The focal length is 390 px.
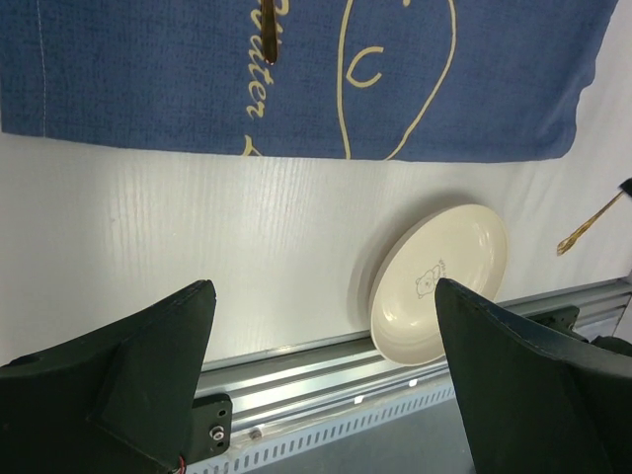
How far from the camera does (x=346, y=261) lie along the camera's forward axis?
0.373 m

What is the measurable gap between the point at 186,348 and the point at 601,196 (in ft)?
2.114

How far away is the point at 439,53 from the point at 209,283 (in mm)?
292

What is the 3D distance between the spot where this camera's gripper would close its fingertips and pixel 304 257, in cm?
19.8

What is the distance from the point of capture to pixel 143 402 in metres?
0.092

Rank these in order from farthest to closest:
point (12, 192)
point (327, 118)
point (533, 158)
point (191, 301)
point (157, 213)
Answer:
point (533, 158) → point (327, 118) → point (157, 213) → point (12, 192) → point (191, 301)

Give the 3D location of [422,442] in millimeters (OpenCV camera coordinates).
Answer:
(154, 313, 583)

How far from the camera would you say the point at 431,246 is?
0.414 metres

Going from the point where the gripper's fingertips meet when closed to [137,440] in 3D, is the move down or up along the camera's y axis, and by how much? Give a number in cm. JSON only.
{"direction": "down", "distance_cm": 2.8}

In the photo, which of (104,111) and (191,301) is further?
(104,111)

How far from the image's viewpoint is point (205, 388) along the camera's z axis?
1.149 ft

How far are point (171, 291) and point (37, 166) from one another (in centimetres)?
12.3

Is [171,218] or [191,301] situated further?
[171,218]

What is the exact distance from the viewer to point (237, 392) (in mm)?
371

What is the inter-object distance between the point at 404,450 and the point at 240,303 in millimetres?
397

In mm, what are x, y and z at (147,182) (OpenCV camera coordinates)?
(-117, -37, 259)

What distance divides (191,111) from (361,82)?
13.4 centimetres

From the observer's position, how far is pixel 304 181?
0.317m

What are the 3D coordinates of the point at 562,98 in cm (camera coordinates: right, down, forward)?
(26.6, -15.4, 42.1)

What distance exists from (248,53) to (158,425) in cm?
23.2

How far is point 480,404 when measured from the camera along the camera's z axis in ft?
0.346

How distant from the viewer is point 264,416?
39.7 cm

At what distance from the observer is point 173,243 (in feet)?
0.933

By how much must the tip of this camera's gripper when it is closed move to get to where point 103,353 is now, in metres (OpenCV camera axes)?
(-0.045, 0.004, -0.071)

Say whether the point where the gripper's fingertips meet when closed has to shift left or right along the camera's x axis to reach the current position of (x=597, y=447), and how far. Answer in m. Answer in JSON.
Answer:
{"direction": "right", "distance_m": 0.045}

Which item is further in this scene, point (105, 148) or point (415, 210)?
point (415, 210)

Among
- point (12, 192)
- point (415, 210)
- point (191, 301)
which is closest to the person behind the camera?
point (191, 301)
